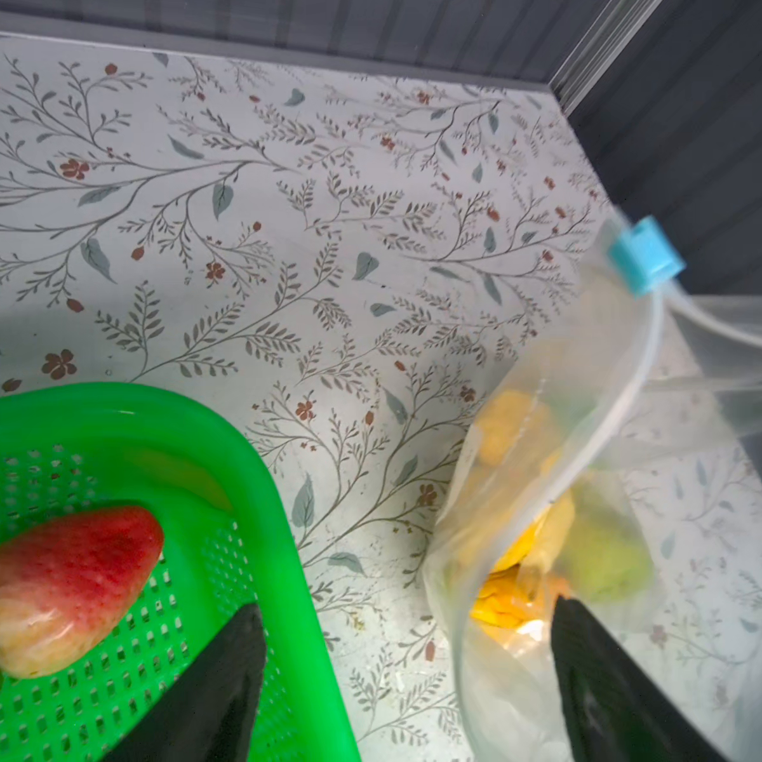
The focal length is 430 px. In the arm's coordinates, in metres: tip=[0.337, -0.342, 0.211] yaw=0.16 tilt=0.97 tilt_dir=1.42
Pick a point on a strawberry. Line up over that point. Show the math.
Strawberry: pixel (62, 588)
Spot straight below the gripper: (305, 614)
Error right in the picture ≈ -0.092 m
Error up in the picture ≈ 0.010 m
Picture right, in the arm's axes = (cos(yaw), sin(yaw)) = (cos(0.16), sin(0.16)) = (0.987, 0.159)
Picture up, in the arm's axes = (-sin(yaw), cos(yaw)) = (-0.159, 0.987)
Move = error right * picture right + error up * picture up = -0.092 * (0.987, 0.159) + 0.010 * (-0.159, 0.987) = (-0.092, -0.005) m
Target = tip + move = (0.337, -0.342) + (-0.092, -0.005) = (0.245, -0.347) m
Length of the move = sqrt((-0.092)^2 + (-0.005)^2) = 0.092 m
Lined up already (within 0.02 m)? 0.092 >= 0.02, so no
